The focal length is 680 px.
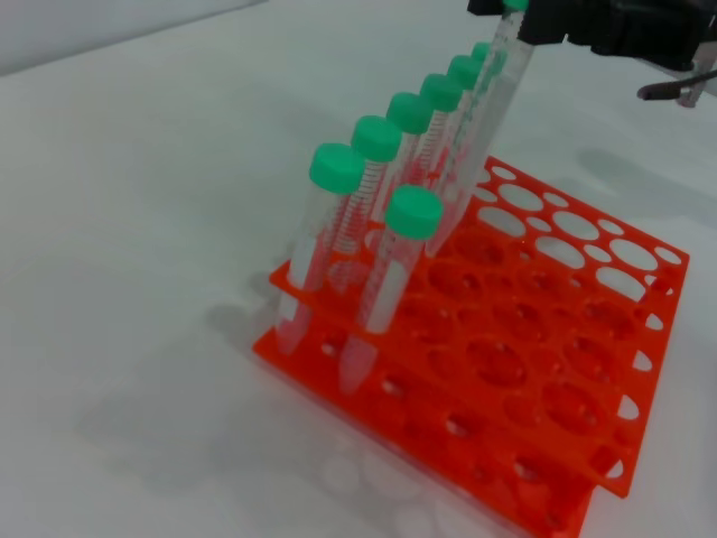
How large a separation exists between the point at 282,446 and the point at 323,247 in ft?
0.289

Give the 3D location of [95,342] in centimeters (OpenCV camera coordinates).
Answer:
(-11.4, 3.2, 30.8)

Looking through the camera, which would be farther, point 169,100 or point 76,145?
point 169,100

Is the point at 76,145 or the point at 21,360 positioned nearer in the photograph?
the point at 21,360

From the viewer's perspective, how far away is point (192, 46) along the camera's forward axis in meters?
0.555

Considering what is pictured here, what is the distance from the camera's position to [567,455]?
0.884 feet

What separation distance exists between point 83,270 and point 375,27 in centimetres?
46.5

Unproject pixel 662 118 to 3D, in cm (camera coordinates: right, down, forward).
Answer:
(33.0, -16.3, 73.1)

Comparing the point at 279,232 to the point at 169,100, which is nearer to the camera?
the point at 279,232

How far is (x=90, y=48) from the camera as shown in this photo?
519 millimetres

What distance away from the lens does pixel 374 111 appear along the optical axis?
0.559 m

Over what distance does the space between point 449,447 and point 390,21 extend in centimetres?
53.7

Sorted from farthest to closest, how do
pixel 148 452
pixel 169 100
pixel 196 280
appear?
pixel 169 100, pixel 196 280, pixel 148 452

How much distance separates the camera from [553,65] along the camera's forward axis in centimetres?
76.1

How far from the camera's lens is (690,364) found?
418 mm

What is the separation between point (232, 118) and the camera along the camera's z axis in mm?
487

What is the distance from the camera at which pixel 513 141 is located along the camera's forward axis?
58.8 centimetres

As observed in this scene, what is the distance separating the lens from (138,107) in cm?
46.5

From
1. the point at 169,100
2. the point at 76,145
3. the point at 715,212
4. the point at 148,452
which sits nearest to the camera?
the point at 148,452

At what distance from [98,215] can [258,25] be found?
1.054ft

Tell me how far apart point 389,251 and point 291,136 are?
0.248m

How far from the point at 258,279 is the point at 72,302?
93mm

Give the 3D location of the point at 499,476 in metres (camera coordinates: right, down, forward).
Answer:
(0.065, 0.090, 0.303)
